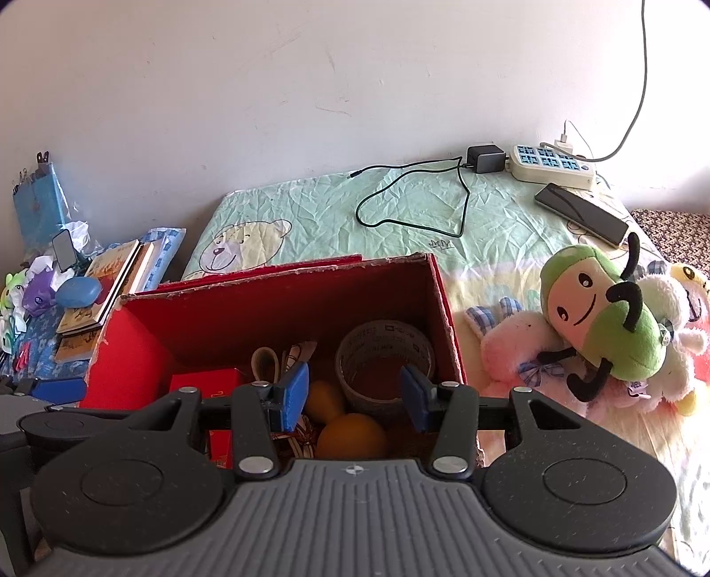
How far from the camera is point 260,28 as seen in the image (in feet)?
1.362

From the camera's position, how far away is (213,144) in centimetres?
56.9

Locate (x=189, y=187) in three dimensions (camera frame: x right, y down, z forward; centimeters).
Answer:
(-36.3, -21.5, 63.2)

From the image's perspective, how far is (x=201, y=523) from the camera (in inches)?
1.55

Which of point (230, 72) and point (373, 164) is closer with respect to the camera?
point (230, 72)

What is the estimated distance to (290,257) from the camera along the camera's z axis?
1.543 feet

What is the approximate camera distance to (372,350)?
1.055 ft

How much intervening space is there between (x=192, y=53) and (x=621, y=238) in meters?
0.782

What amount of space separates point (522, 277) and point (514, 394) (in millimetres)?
340

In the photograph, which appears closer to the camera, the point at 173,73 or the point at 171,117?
the point at 173,73

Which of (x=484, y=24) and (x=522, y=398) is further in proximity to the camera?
(x=484, y=24)

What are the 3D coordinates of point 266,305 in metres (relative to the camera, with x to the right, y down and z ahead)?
(-0.078, 0.015, 0.277)

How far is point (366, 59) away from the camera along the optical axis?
0.469 m

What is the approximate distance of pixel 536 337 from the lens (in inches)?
9.79

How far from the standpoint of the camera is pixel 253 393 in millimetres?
89

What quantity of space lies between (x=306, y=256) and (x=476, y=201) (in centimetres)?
28.6

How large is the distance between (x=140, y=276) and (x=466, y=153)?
66.8cm
